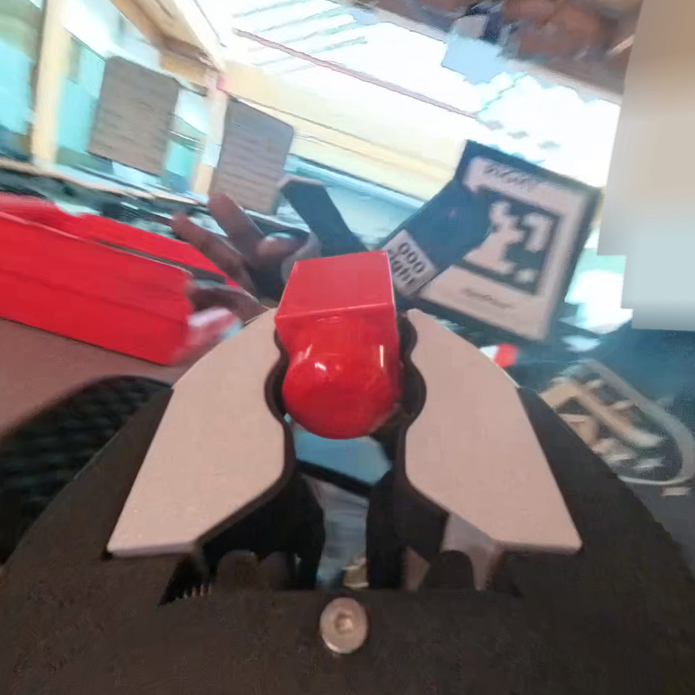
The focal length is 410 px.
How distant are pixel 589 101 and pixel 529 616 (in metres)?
5.701

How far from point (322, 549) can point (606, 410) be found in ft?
0.669

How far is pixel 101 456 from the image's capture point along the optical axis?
0.077 meters

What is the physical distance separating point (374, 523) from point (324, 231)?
0.617ft

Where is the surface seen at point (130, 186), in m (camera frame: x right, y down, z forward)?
(-2.147, -1.588, 4.034)

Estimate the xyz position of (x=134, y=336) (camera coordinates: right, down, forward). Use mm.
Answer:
(-209, -10, 401)

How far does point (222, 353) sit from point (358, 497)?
288mm

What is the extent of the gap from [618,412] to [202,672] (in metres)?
0.285

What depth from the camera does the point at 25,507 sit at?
0.182 metres

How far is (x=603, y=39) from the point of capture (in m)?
3.712

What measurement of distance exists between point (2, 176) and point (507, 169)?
2767 millimetres

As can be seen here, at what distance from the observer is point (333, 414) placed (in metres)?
0.097

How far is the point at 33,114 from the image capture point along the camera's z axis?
3.824m

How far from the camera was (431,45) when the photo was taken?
4.351 meters

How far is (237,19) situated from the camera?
491.0cm

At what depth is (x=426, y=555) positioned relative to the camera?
0.074m

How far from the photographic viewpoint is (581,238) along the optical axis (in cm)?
66.3

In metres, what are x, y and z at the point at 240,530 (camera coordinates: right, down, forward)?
(-0.017, 0.030, 0.066)
